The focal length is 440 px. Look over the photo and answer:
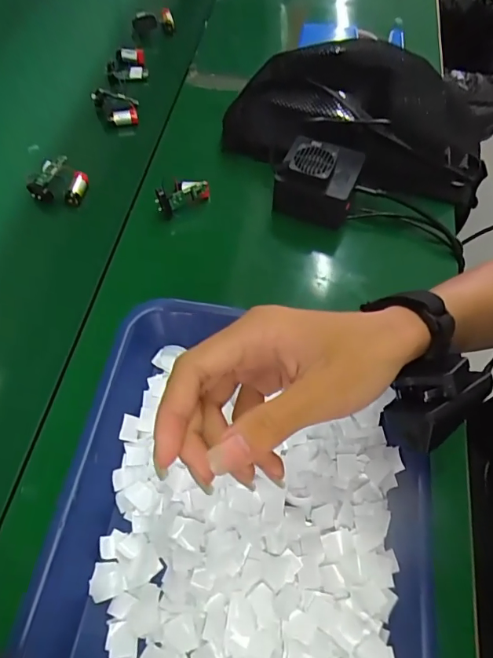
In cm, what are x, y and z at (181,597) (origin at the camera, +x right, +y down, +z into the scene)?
(-4.3, 18.0, 29.7)

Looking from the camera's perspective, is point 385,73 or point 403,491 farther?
point 385,73

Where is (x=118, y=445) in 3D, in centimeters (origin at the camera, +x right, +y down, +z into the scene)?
(-9.9, 9.0, 34.3)

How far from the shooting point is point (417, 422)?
247 mm

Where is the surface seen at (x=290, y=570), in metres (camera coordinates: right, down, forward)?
(0.030, 0.165, 0.304)

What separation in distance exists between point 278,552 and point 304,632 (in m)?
0.049

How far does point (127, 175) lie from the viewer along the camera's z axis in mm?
612

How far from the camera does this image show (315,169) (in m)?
0.429

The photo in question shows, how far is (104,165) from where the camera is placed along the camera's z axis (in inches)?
23.50

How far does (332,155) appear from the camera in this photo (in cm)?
43.7

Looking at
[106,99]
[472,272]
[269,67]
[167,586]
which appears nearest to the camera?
[167,586]

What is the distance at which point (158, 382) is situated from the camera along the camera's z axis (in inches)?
14.88

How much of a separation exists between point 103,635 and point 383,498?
8.31 inches

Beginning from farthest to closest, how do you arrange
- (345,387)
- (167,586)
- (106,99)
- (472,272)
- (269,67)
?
(106,99) → (269,67) → (472,272) → (167,586) → (345,387)

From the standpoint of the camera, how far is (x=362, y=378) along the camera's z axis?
0.214 meters

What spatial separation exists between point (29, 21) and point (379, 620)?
0.676m

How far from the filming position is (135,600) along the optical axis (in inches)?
11.80

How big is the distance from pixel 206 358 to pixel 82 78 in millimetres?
519

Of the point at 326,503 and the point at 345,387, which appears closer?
the point at 345,387

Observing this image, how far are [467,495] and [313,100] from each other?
1.339 feet

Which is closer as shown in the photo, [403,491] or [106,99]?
[403,491]

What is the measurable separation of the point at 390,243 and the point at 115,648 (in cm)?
42.0

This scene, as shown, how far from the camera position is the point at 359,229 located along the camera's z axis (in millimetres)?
469
